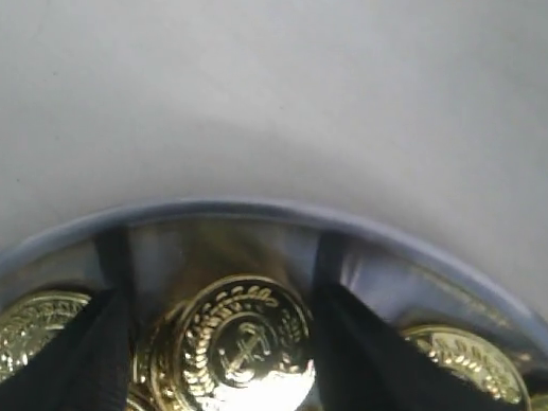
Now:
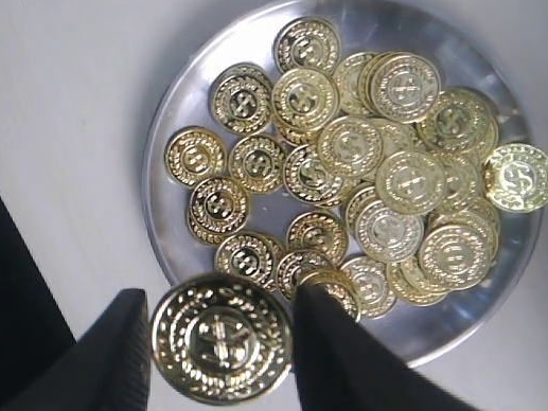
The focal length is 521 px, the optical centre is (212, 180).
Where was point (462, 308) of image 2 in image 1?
out of view
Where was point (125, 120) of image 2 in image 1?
out of view
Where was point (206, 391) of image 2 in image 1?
moved
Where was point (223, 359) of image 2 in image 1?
moved
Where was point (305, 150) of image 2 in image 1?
out of view
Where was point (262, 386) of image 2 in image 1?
moved
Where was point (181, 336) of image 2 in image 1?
moved
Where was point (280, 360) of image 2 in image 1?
moved
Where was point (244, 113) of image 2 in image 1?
out of view
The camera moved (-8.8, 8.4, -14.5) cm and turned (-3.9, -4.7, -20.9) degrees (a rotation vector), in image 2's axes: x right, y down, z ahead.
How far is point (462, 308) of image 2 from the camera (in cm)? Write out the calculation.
Match in image 1: out of view, so can't triangulate
Depth ≈ 27.3 cm
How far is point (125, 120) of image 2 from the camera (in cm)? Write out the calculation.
Match in image 1: out of view, so can't triangulate
Depth ≈ 30.0 cm
